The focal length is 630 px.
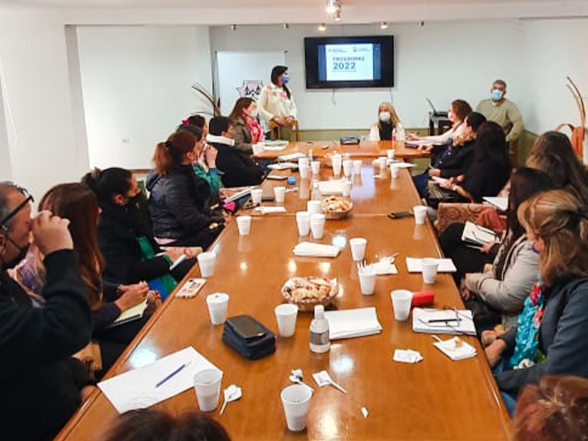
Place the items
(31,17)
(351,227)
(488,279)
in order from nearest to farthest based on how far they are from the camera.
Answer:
(488,279)
(351,227)
(31,17)

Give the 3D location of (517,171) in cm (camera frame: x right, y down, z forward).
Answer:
(108, -24, 301)

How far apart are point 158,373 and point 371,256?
124 centimetres

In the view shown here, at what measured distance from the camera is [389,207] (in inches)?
152

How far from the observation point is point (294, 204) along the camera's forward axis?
4063mm

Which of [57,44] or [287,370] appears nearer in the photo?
[287,370]

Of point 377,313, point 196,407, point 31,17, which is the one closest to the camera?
point 196,407

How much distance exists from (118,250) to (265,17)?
380cm

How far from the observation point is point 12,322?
1636 mm

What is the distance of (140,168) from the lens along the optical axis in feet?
30.9

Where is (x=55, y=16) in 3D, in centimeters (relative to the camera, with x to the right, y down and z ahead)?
(-225, -193, 620)

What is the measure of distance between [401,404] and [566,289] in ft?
2.14

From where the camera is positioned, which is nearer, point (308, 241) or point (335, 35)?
point (308, 241)

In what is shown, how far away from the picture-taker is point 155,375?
181 centimetres

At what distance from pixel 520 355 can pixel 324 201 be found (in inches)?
68.2

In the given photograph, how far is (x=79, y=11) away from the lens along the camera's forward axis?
20.4ft

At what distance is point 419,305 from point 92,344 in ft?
4.09

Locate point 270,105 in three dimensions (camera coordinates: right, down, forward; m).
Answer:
(-0.28, -1.42, 7.90)

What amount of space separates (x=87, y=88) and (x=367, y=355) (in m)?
8.28

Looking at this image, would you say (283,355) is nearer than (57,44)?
Yes

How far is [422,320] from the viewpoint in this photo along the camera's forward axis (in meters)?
2.06

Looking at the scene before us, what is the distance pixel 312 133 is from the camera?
977cm

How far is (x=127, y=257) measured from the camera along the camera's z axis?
3170mm
